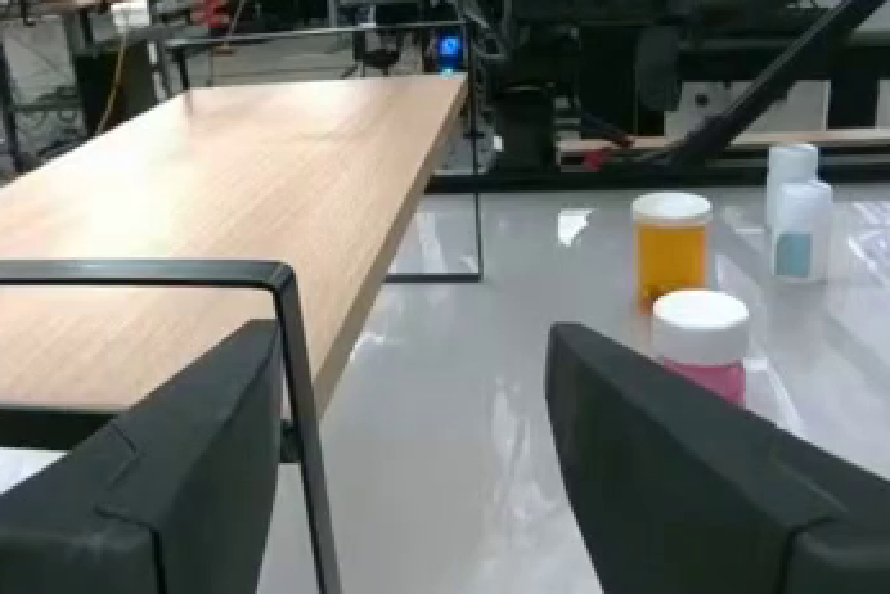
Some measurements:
The distance from the fingertips to the white cap located at column 703, row 320 is twenty-nine centimetres.
